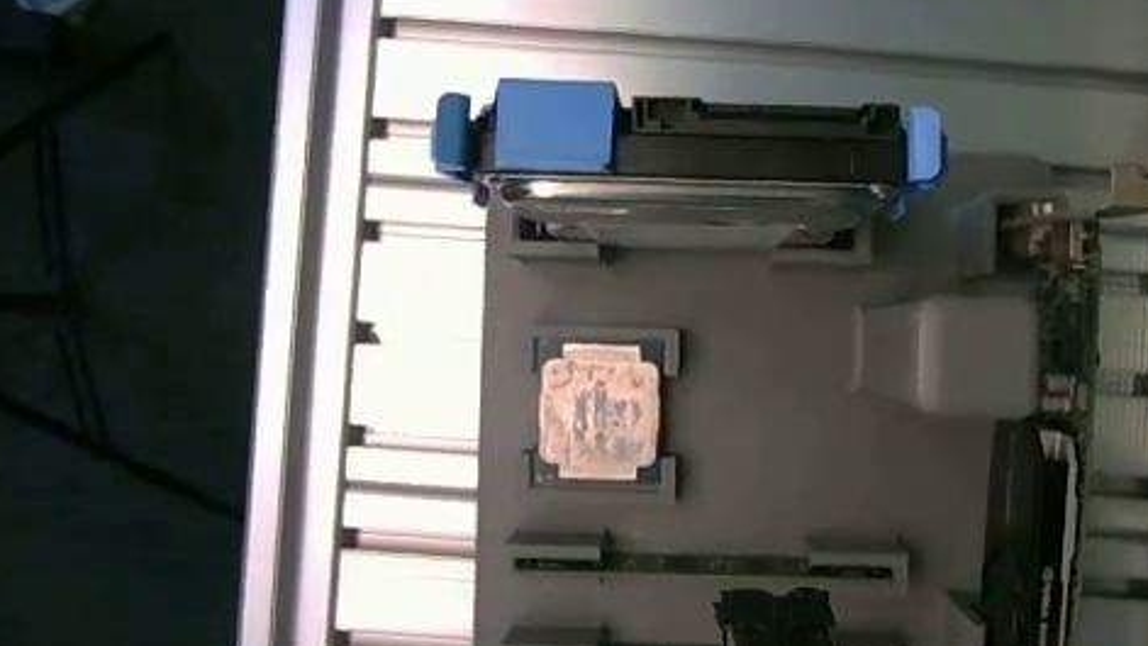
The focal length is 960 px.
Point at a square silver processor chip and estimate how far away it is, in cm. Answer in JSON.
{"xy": [598, 418], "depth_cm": 34.9}
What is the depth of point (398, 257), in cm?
37.1
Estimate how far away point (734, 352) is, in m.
0.363
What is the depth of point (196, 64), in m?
1.189
